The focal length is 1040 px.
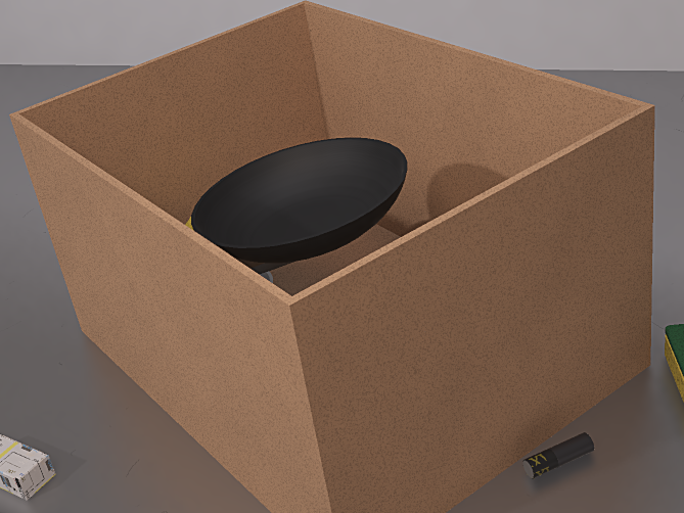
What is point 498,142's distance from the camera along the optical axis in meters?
0.829

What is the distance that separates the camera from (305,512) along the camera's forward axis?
2.214 ft

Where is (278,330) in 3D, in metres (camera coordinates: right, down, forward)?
(-0.035, 0.041, 0.580)

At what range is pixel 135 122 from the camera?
2.971 feet

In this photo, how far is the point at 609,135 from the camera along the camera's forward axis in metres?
0.672

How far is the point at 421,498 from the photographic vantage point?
27.06 inches

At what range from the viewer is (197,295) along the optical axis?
663 mm

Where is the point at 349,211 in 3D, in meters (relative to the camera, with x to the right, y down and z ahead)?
(0.005, -0.034, 0.786)

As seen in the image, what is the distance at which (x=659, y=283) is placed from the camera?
2.932 ft

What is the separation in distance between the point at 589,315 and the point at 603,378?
0.067 meters

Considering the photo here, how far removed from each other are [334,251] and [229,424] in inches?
12.38

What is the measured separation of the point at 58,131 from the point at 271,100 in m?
0.213

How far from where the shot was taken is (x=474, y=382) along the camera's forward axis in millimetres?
678

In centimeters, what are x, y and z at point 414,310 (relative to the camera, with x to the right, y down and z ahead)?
(4.3, 3.2, 61.6)

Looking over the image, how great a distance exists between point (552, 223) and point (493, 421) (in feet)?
0.465

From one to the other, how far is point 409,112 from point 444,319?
31.8cm

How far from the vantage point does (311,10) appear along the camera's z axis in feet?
3.165

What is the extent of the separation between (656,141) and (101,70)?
82.2 centimetres
